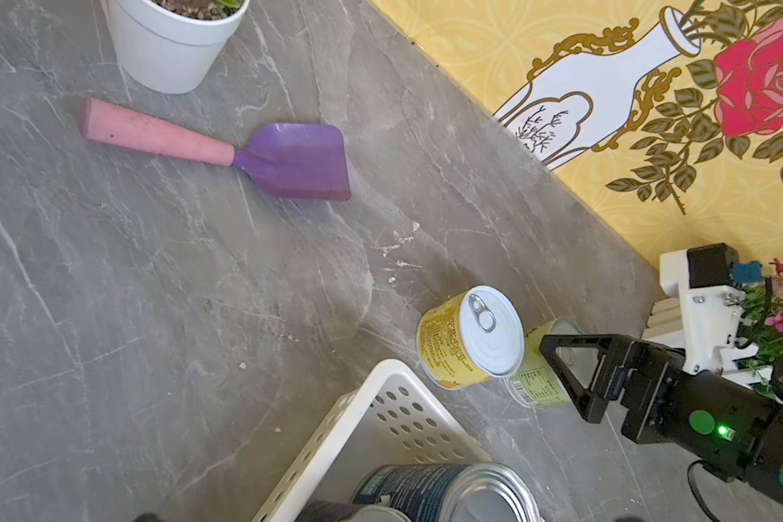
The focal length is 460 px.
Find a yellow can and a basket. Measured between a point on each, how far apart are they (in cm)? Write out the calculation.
Yellow can: pixel (470, 331), depth ~ 37.8 cm
Basket: pixel (385, 424), depth ~ 35.6 cm
Offset in the image plane ~ 9.7 cm
Depth offset = 37.8 - 35.6 = 2.2 cm
Total distance = sqrt(offset in the image plane**2 + depth offset**2) = sqrt(9.7**2 + 2.2**2) = 9.9 cm
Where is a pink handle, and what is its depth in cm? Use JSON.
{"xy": [116, 126], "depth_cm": 30.5}
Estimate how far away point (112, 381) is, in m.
0.285
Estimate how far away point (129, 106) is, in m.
0.344
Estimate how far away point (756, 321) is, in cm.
54.1
